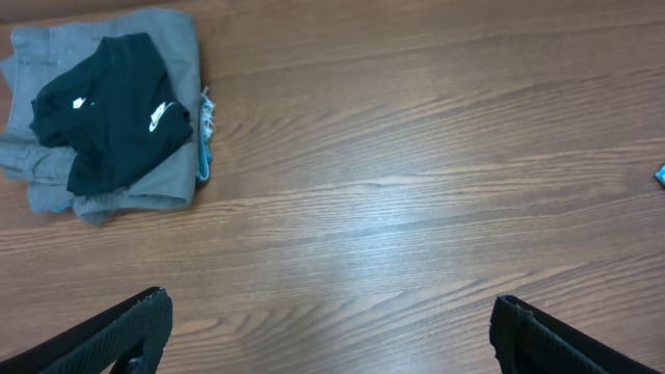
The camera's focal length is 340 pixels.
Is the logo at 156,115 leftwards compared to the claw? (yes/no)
Yes.

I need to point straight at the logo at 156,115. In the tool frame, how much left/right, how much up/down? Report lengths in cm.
Left by 22.1 cm and down by 3.1 cm.

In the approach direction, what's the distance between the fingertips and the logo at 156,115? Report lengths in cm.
34.4 cm.

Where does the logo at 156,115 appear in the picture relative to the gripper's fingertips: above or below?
Above.

